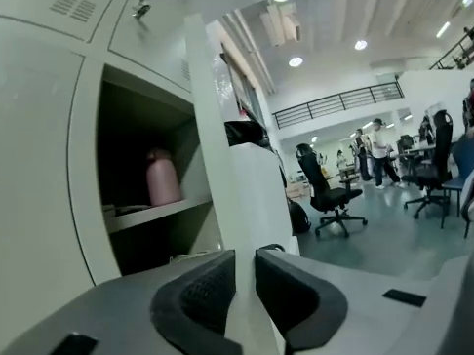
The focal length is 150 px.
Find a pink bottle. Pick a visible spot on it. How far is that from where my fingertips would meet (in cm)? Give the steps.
Where the fingertips would meet: pixel (253, 246), depth ≈ 11.0 cm
Pink bottle: pixel (163, 177), depth ≈ 34.7 cm
Forward = object depth − fingertip depth = 34.7 − 11.0 = 23.7 cm
Right of the fingertips ≈ -21.3 cm
Down from the fingertips ≈ -5.5 cm
Distance = √(forward² + right² + down²) = √(23.7² + (-21.3)² + (-5.5)²) = 32.3 cm
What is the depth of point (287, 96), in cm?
629.2
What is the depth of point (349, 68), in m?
4.776
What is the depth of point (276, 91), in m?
6.330
